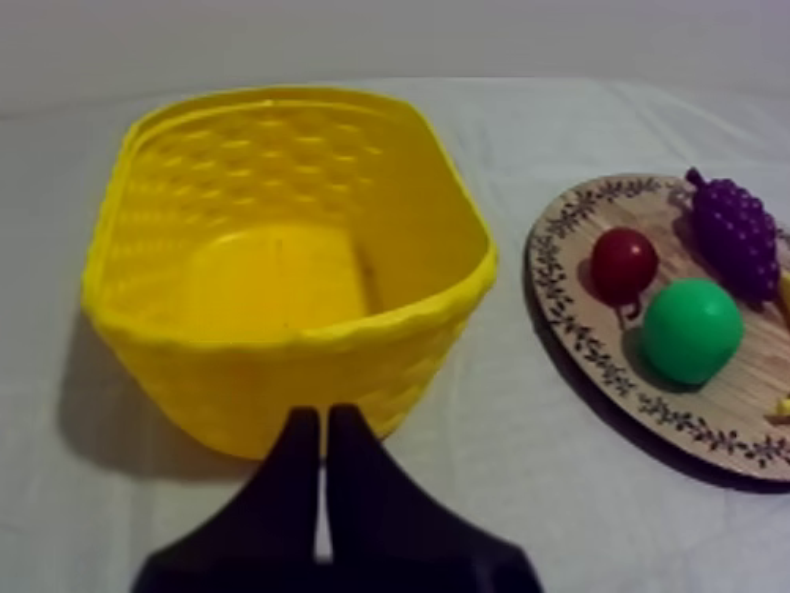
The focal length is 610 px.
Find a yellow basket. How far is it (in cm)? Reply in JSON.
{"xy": [290, 272], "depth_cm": 42.9}
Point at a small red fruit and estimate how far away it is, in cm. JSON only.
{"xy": [622, 254], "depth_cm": 37.7}
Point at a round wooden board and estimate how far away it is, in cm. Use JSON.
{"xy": [718, 420], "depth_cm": 31.4}
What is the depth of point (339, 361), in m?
0.245
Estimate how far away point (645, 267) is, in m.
0.374
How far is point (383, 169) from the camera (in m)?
0.417
